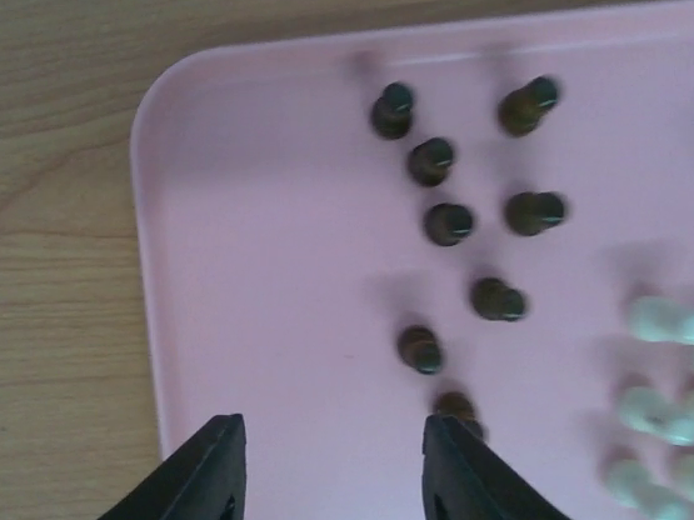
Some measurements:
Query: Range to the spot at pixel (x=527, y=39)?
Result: 6.9 in
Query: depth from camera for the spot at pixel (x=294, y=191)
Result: 7.0 in
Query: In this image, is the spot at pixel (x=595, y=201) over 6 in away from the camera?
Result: Yes
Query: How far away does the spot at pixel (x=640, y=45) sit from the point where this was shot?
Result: 7.0 in
